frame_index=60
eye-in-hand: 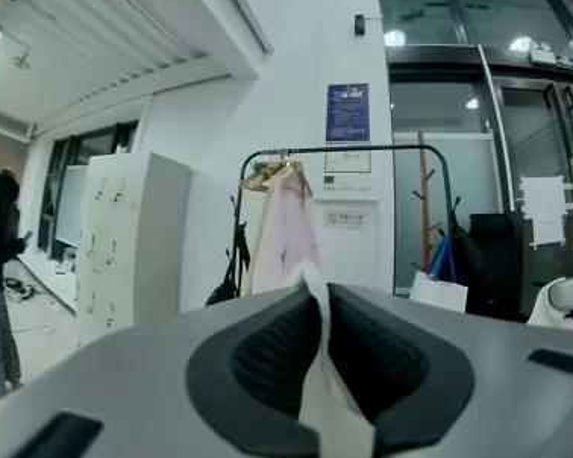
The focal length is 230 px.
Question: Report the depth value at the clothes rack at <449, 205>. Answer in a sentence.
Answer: Measured from the camera, the clothes rack at <449, 205> is 0.86 m away.

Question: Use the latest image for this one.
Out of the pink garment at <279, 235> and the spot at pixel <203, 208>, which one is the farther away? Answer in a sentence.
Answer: Looking at the pink garment at <279, 235> and the spot at pixel <203, 208>, the one further back is the spot at pixel <203, 208>.

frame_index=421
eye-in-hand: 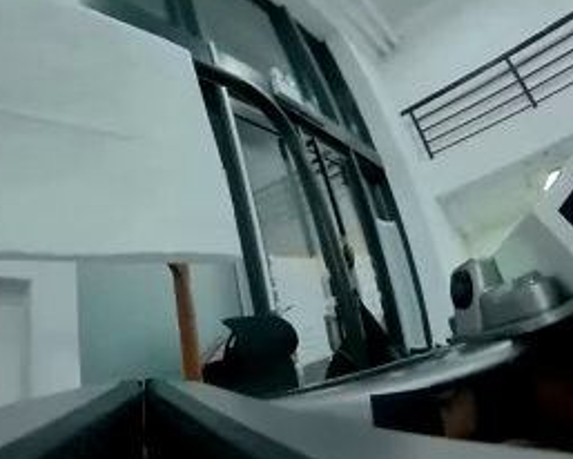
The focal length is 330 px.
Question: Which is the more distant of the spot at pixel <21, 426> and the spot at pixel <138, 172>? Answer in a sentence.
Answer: Depth comparison of the spot at pixel <21, 426> and the spot at pixel <138, 172>: the farther is the spot at pixel <138, 172>.

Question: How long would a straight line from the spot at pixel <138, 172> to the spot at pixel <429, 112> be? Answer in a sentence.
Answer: A straight line from the spot at pixel <138, 172> to the spot at pixel <429, 112> would be 5.49 m long.

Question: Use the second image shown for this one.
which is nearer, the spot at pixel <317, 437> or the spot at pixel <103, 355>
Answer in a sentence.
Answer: Of the spot at pixel <317, 437> and the spot at pixel <103, 355>, nearest the camera position is the spot at pixel <317, 437>.

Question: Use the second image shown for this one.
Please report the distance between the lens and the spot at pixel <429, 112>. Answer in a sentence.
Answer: The distance from the camera to the spot at pixel <429, 112> is 5.02 m.

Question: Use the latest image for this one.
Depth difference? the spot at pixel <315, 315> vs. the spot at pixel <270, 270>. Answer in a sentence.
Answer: The camera's distance to the spot at pixel <315, 315> is greater than its distance to the spot at pixel <270, 270> by 0.38 m.

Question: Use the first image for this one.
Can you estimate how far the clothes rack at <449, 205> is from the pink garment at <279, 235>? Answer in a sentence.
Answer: The vector from the pink garment at <279, 235> to the clothes rack at <449, 205> has a length of 0.75 m.

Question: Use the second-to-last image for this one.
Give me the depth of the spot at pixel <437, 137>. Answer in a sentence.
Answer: The spot at pixel <437, 137> is at a depth of 1.51 m.

